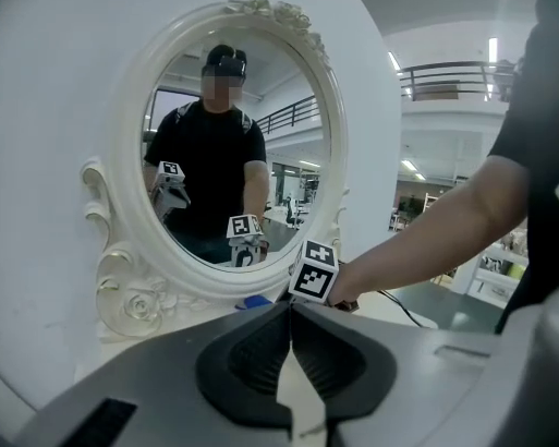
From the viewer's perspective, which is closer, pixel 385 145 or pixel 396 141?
pixel 385 145

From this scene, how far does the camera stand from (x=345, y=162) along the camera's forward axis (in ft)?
1.534

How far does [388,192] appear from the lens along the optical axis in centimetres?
87.9

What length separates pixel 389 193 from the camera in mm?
898

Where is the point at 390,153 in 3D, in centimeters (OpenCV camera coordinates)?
(64.1, -40.8, 79.6)

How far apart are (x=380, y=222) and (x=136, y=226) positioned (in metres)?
1.055

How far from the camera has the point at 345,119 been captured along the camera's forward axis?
421 mm

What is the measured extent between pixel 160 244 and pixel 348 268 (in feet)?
1.016

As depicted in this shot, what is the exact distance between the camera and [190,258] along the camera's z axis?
0.937 ft

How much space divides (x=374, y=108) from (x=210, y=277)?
871mm

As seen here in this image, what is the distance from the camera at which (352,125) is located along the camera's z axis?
48.6 centimetres

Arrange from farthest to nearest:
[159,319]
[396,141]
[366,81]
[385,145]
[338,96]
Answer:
[396,141] > [385,145] > [366,81] > [338,96] > [159,319]

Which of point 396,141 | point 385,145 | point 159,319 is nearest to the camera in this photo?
point 159,319

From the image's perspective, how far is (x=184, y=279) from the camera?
26.6 centimetres

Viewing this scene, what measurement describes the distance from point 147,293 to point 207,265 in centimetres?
12.6

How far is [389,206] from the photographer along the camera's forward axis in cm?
94.7

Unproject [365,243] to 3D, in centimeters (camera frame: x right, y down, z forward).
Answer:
(43.6, 10.4, 77.2)

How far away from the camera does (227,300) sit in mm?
339

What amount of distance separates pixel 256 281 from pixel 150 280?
21.8cm

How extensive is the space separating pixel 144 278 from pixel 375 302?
73.8 centimetres

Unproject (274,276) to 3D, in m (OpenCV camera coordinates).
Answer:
(-0.014, 0.131, 0.397)

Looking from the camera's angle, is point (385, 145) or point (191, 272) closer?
point (191, 272)

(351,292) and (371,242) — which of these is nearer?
(351,292)
